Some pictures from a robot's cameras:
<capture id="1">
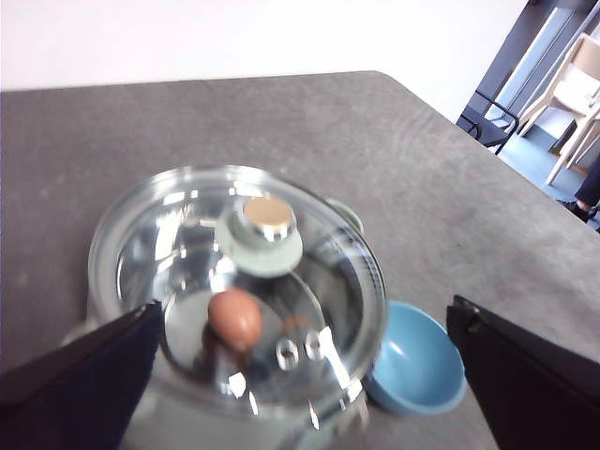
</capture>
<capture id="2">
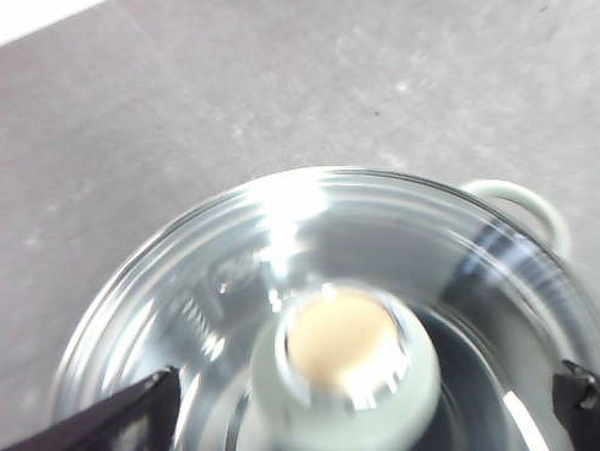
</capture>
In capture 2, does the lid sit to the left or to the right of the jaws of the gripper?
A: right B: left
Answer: A
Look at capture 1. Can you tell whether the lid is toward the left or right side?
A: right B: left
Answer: B
